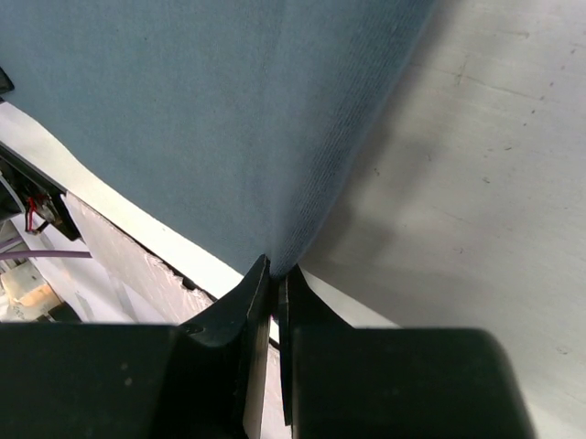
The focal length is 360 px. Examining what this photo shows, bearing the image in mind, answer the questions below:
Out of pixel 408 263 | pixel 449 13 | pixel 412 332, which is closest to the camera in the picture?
pixel 412 332

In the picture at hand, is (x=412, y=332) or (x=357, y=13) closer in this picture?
(x=412, y=332)

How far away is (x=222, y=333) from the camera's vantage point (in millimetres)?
71

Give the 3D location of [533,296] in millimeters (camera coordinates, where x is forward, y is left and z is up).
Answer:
(93, -63, -19)

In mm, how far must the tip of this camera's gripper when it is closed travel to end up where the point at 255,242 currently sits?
13

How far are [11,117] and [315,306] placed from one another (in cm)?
34.3

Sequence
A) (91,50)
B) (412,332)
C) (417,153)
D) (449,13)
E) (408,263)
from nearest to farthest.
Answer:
(412,332) → (449,13) → (417,153) → (408,263) → (91,50)

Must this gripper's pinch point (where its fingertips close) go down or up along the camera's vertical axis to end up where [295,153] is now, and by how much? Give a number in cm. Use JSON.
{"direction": "up", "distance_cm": 3.7}

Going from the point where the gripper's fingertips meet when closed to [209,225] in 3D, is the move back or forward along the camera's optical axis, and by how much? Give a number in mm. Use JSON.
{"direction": "forward", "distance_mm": 22}

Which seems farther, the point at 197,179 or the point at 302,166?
the point at 197,179

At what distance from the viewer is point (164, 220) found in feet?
0.663

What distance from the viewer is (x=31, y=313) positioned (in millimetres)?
787

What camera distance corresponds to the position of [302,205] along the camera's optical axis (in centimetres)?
11.1

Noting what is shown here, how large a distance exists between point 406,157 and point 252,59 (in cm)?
5.1

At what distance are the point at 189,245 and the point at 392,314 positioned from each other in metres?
0.129

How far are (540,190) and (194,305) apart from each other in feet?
0.742

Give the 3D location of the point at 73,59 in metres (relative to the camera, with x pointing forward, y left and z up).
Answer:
(0.163, 0.101, 0.076)

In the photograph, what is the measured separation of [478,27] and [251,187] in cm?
8.5

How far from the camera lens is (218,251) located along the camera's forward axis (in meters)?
0.180

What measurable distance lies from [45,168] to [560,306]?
374 mm

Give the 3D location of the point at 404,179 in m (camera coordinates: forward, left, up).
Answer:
(0.099, -0.031, 0.012)

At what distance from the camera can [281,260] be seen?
125 millimetres

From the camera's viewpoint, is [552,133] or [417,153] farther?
[417,153]

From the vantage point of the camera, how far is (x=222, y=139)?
0.420 ft

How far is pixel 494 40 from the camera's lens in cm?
6.9

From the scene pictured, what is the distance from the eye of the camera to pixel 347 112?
0.088 m

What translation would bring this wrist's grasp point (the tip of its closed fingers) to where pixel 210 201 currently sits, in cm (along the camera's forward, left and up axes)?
(0.8, 3.0, 2.7)
